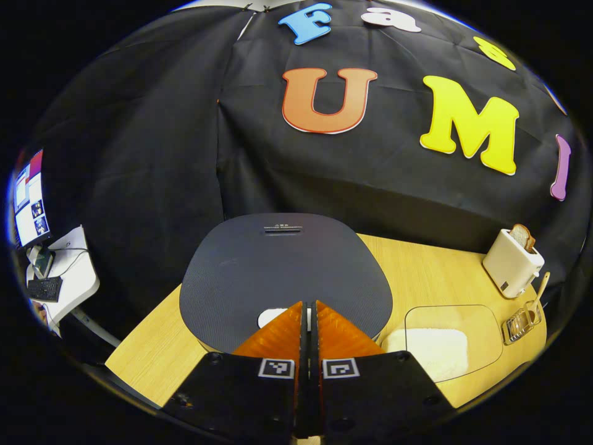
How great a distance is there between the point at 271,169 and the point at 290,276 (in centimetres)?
54.3

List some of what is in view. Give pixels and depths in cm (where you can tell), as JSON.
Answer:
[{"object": "wooden table", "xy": [165, 352]}, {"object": "side table", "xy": [72, 284]}, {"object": "white lid button", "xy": [269, 317]}, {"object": "dark grey rice cooker", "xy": [282, 266], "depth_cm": 18.6}]

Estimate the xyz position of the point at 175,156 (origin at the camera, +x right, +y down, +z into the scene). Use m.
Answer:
(-0.466, -0.284, 0.602)

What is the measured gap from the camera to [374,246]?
538 mm

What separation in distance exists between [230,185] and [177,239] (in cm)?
35.6

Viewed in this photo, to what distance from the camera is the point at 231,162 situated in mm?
713

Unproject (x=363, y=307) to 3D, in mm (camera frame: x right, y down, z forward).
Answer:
(53, 79, 138)

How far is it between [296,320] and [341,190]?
0.52 meters

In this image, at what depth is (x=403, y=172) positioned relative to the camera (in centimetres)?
46.9

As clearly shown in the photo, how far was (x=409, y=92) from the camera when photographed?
35.6cm

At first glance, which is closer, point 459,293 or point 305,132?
point 459,293

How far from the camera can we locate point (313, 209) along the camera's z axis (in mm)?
654

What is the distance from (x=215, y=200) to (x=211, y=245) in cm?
62.9

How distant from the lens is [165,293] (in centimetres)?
77.9

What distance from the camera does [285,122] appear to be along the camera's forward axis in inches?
21.91

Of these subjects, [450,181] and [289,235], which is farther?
[450,181]

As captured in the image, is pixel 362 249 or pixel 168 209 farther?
pixel 168 209

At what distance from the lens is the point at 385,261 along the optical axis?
469mm
